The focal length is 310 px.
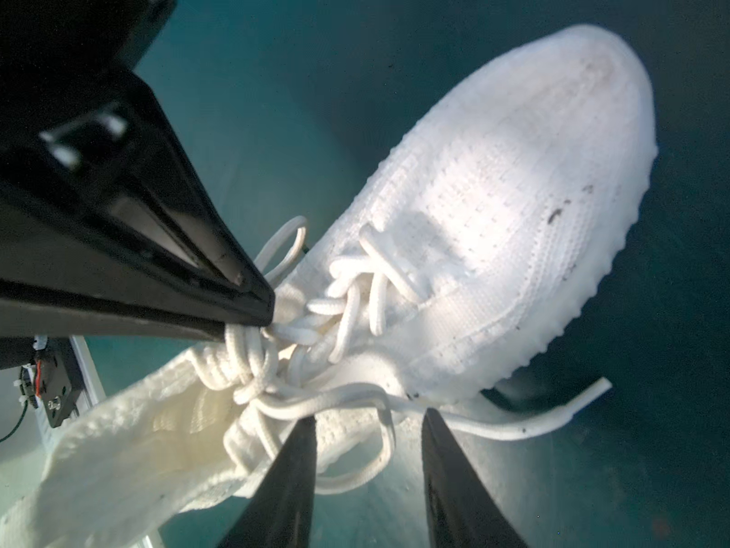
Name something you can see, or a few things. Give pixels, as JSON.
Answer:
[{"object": "laces", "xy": [244, 350]}]

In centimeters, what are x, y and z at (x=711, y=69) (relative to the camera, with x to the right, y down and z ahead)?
(11.2, -6.2, 9.5)

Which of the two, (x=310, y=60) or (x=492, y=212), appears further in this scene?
(x=310, y=60)

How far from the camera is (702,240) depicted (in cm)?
10.0

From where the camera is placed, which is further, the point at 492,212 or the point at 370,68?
the point at 370,68

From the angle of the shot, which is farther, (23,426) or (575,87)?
(23,426)

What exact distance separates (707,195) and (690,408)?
66mm

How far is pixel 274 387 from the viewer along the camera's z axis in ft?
0.334

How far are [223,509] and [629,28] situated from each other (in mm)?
179

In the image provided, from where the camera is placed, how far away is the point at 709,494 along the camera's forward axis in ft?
0.340

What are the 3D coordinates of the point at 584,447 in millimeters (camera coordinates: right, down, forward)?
(82, 60, 119)

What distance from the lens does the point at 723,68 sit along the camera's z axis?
0.094 m

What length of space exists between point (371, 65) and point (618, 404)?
17.3 cm

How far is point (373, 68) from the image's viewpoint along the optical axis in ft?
0.493

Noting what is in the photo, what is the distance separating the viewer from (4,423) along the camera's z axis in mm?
424

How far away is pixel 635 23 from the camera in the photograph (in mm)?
102

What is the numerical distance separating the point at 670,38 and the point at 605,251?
0.238 ft

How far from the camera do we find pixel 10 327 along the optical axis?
71 millimetres
